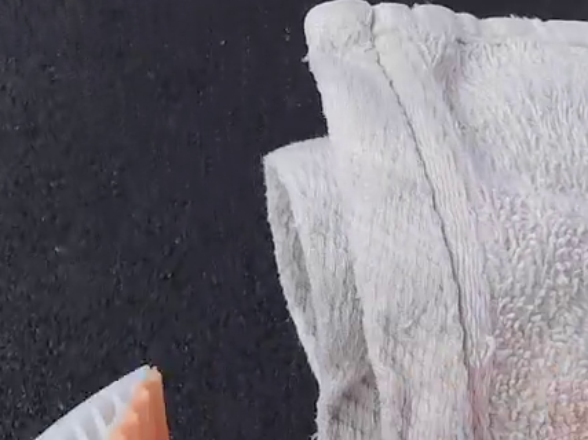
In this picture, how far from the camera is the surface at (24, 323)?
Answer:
It's 155 mm away.
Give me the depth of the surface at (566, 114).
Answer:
The depth is 137 mm.
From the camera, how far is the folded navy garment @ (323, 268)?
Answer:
I don't see a folded navy garment.
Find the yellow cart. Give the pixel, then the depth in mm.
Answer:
This image doesn't seem to have a yellow cart in it.
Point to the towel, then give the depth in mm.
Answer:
(570, 222), 125 mm
